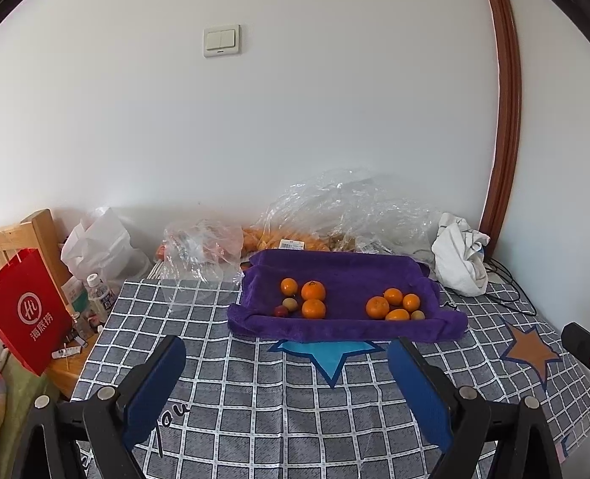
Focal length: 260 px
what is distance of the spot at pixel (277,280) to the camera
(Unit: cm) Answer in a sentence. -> The camera sees the spot at pixel (277,280) at a depth of 49.2 centimetres.
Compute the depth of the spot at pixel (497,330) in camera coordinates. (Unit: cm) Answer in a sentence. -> The spot at pixel (497,330) is at a depth of 37.5 centimetres.
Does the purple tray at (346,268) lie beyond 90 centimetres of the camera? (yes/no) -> No
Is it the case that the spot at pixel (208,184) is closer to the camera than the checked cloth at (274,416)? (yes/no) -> No
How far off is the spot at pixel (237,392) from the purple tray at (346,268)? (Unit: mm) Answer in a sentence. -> As the crow flies, the purple tray at (346,268) to the spot at pixel (237,392) is 346 millimetres.
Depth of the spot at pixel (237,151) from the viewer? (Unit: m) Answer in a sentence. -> In this image, the depth of the spot at pixel (237,151) is roughly 0.600 metres.
